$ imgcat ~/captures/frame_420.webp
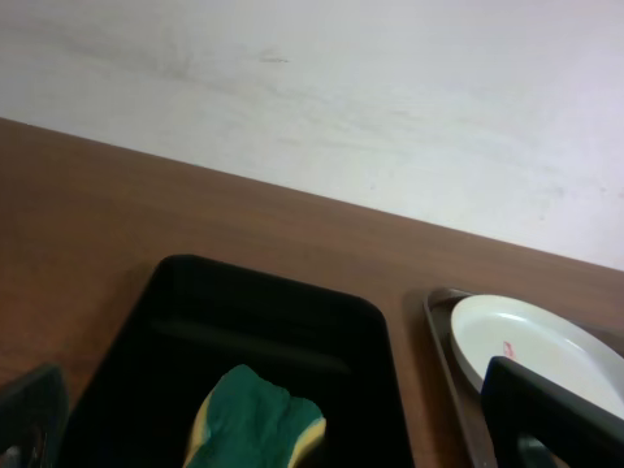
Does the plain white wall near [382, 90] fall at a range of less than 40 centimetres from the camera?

No.

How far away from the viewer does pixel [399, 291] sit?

Close to 46.8 centimetres.

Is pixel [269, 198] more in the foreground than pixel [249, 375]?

No.

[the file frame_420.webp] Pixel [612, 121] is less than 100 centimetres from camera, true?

Yes.

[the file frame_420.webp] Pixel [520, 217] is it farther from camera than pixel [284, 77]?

Yes.

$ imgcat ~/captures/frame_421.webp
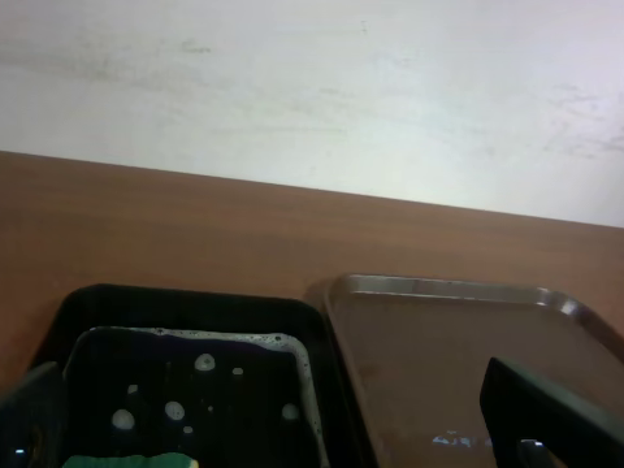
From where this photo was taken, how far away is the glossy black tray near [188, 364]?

Estimated at 30.0 centimetres.

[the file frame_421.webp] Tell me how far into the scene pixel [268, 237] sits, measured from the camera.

49.4 centimetres from the camera.

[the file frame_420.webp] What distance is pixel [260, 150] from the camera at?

That's 62.1 centimetres.

